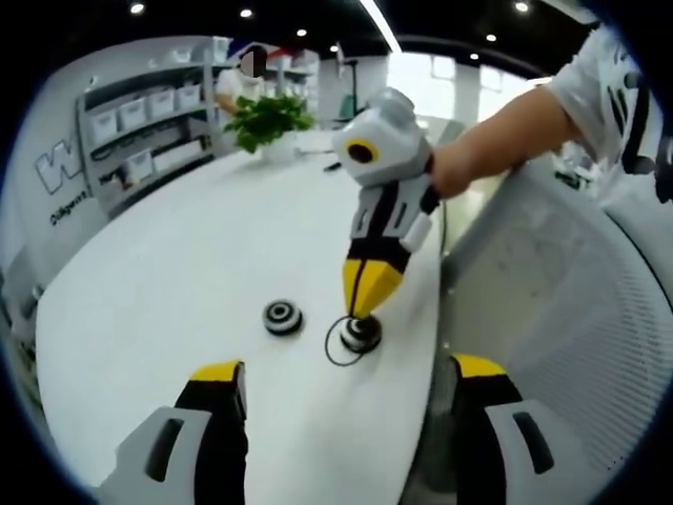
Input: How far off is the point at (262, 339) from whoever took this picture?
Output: 22.1cm.
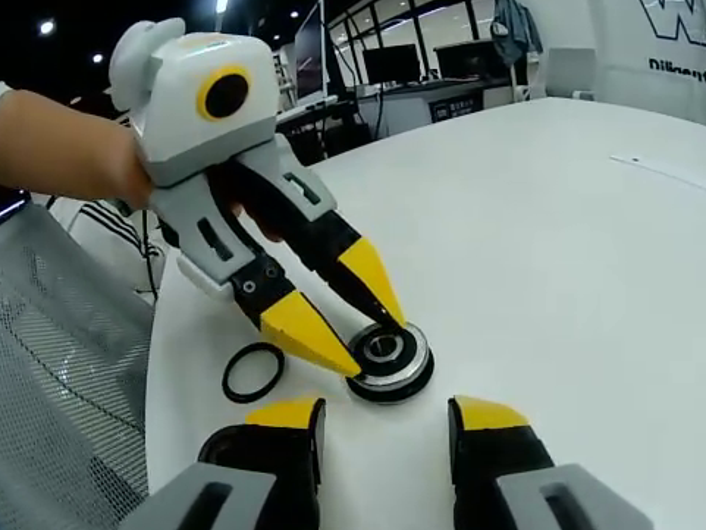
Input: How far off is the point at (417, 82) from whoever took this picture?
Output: 236.1cm.
